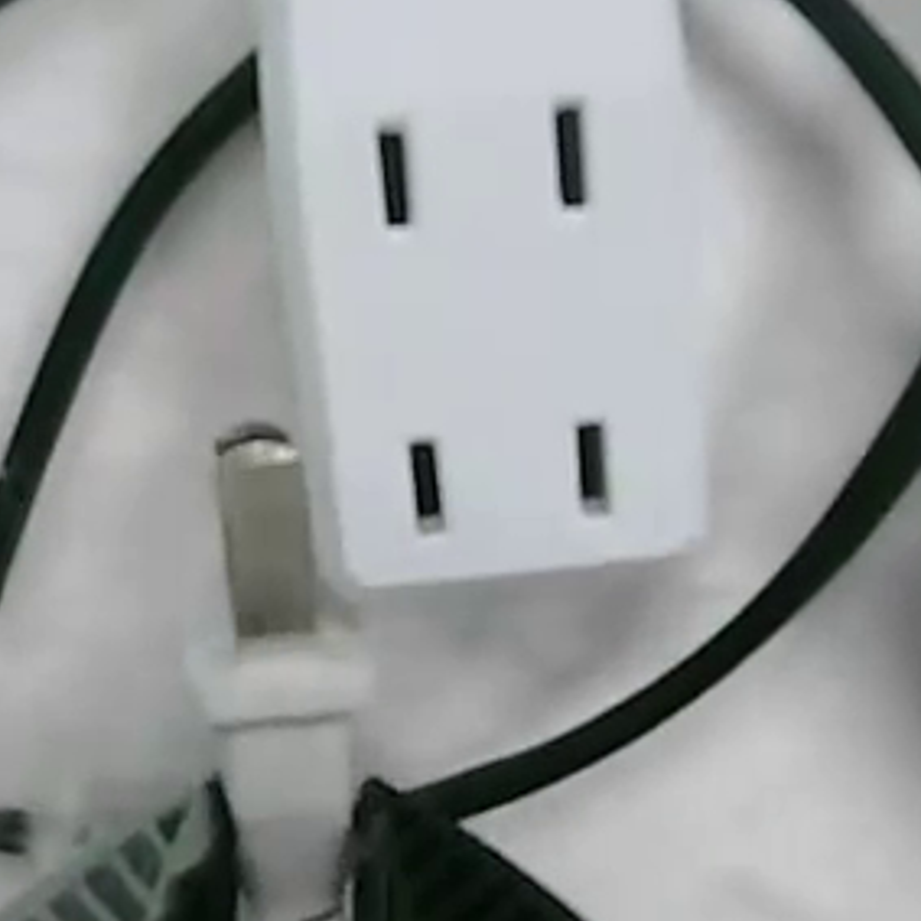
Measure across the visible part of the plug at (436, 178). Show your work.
Real size ≈ 2.9 cm
Edges: (273, 192), (691, 158)
Apparent size = √((691 - 273)² + (192 - 158)²) = 419 px
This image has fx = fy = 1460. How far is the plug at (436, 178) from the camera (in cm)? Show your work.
Distance = focal length × real size / apparent size = 1460 × 2.9 / 419 = 10.1 cm
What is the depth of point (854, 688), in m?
0.13
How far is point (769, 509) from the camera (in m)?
0.12
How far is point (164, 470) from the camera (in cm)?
12.8
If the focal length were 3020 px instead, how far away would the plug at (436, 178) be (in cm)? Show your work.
Distance = focal length × real size / apparent size = 3020 × 2.9 / 419 = 20.9 cm
